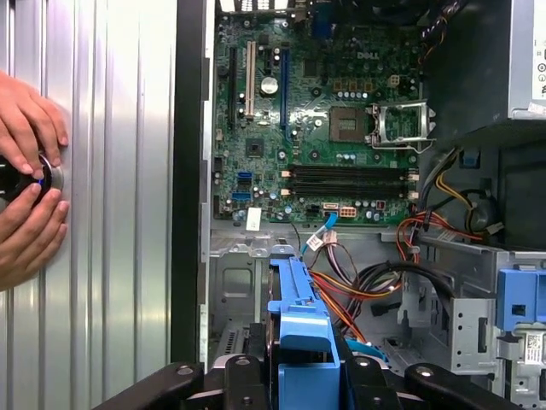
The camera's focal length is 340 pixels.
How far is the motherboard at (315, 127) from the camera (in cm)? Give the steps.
Actual size ≈ 22.6 cm
Edge pixels: (314, 222), (318, 32)
Size in pixels = √((318 - 314)² + (222 - 32)²) = 190 px
Distance = focal length · actual size / size in pixels = 340 · 22.6 / 190 = 40.4 cm
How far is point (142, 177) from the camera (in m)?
0.420
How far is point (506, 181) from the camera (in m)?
0.404
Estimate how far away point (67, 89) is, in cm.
41.5
